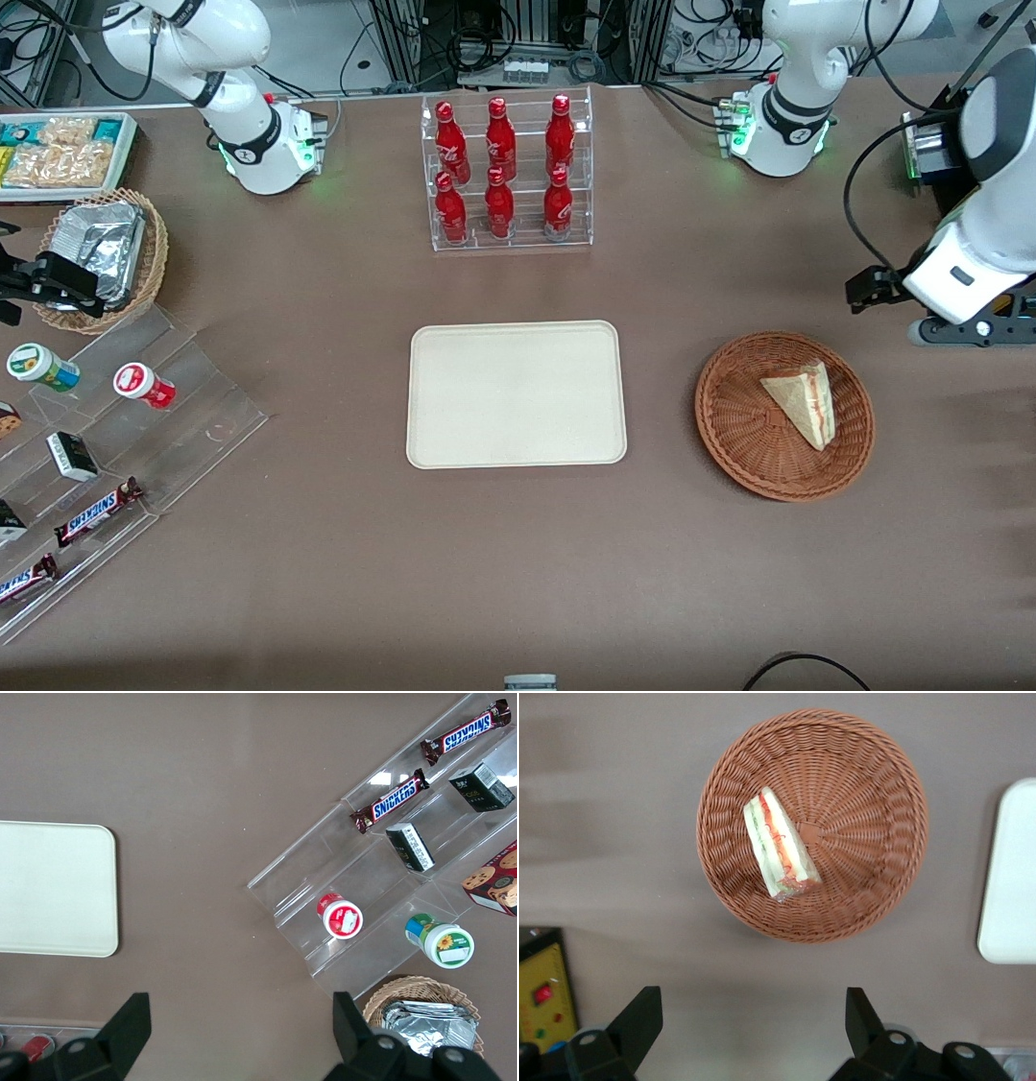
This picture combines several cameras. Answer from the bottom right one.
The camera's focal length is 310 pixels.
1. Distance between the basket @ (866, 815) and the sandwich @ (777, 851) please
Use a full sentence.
From the basket @ (866, 815) to the sandwich @ (777, 851) it is 14.9 centimeters.
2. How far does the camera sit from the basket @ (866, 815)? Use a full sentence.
As far as I can tell, the basket @ (866, 815) is 42.3 centimeters from the camera.
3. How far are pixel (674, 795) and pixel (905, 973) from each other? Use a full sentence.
Pixel (905, 973) lies at a distance from pixel (674, 795) of about 44.6 centimeters.
